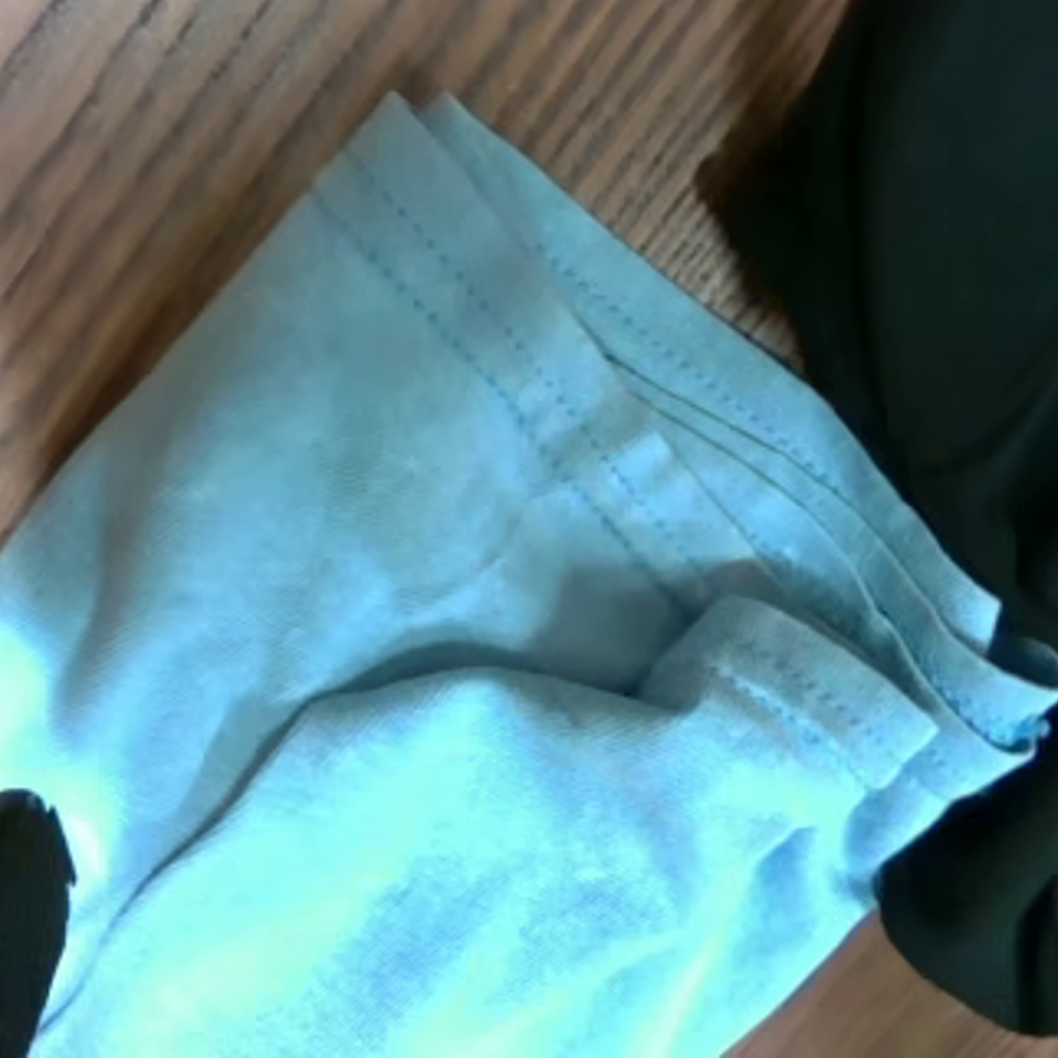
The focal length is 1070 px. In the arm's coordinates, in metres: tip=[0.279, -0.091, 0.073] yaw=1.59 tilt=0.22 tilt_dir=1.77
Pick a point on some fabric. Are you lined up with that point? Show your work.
Fabric: at (464, 648)
Spot straight below the gripper: (459, 511)
Error right in the image ≈ 0.001 m
Error up in the image ≈ -0.023 m
Image right, in the arm's axes = (cos(yaw), sin(yaw)) = (cos(1.59), sin(1.59)) = (-0.019, 1.000)
Image up, in the arm's axes = (-sin(yaw), cos(yaw)) = (-1.000, -0.019)
Move = error right × image right + error up × image up = 0.001 × (-0.019, 1.000) + (-0.023) × (-1.000, -0.019) = (0.023, 0.001) m
New position = tip + move = (0.279, -0.091) + (0.023, 0.001) = (0.302, -0.090) m
Length of the move = √(0.023² + 0.001²) = 0.023 m
Lined up (within 0.02 m)? 0.023 ≥ 0.02, so no
